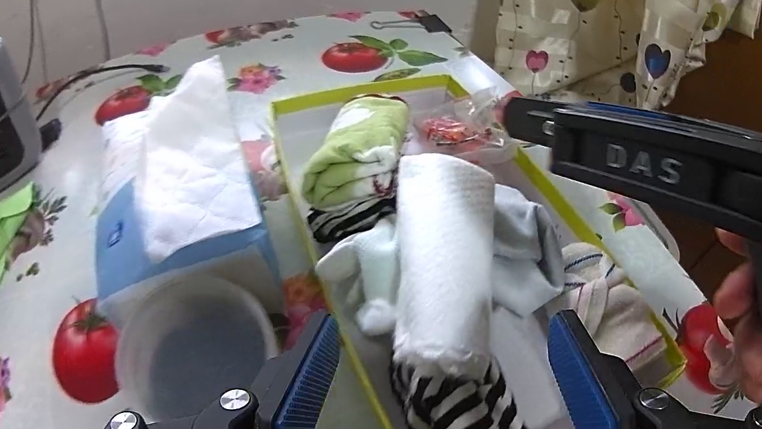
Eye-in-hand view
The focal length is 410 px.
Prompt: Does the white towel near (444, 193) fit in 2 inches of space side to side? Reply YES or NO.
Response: YES

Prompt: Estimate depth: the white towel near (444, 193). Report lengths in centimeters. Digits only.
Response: 18.5

